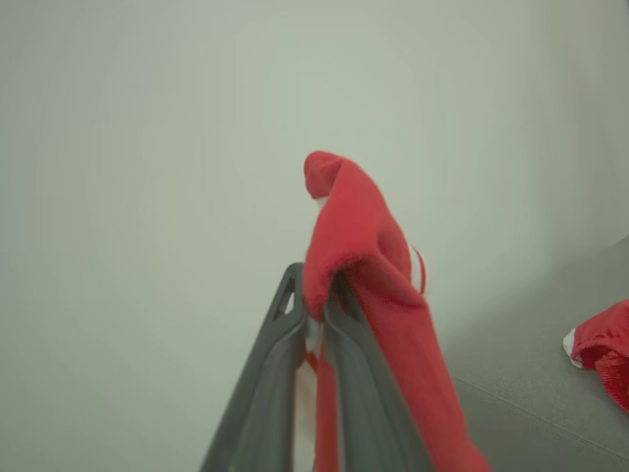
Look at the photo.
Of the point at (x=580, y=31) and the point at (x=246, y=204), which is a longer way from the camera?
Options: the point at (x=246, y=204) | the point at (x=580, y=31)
the point at (x=580, y=31)
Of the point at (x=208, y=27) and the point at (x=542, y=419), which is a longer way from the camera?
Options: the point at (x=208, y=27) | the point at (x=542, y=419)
the point at (x=208, y=27)
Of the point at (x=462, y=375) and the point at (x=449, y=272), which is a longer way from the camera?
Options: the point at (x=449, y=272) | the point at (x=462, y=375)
the point at (x=449, y=272)
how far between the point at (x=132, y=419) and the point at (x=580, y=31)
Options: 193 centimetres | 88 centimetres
193 centimetres
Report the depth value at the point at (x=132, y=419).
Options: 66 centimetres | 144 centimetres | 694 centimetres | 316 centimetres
66 centimetres
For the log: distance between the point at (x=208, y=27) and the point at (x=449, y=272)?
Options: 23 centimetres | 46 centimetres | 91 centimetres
91 centimetres
